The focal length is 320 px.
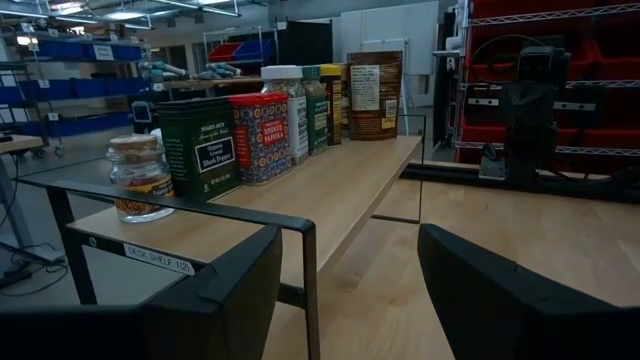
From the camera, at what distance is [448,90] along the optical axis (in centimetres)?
414.2

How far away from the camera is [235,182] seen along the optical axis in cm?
29.3

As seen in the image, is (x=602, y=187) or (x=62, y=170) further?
(x=62, y=170)

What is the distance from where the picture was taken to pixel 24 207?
9.223 ft

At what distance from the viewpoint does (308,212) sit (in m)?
0.243

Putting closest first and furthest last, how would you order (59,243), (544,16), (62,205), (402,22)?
(62,205) < (544,16) < (59,243) < (402,22)

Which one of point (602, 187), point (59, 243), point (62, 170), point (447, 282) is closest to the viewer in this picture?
point (447, 282)

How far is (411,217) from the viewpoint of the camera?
22.28 inches

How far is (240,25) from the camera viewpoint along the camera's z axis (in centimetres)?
579.3

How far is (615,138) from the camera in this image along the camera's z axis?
1.650 metres

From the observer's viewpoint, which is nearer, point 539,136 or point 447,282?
point 447,282

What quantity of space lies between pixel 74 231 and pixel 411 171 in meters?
0.662

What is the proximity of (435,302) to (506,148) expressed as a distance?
67.0 centimetres

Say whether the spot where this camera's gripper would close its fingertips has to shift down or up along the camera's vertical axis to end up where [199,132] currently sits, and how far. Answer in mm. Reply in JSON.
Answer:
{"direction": "up", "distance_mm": 58}

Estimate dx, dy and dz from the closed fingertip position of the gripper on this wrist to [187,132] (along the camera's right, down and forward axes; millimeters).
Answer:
(-111, -57, 132)

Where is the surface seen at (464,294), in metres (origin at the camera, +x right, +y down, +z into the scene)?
(0.035, 0.027, 0.078)

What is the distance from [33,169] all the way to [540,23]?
5175mm

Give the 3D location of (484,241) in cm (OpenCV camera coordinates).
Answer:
(24.1, 8.7, 47.8)

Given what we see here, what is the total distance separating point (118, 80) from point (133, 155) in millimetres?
6189

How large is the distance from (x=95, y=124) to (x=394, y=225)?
19.455 feet

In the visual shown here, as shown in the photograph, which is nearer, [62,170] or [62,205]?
[62,205]

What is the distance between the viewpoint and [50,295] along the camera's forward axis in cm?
164.0

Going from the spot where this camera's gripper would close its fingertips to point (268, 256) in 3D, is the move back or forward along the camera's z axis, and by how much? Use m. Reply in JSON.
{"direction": "back", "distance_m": 0.024}

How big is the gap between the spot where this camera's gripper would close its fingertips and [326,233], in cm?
10.3

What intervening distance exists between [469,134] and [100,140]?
5409 mm

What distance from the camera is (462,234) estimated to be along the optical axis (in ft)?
1.641

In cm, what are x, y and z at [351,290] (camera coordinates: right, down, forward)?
(3.5, 12.7, 38.2)
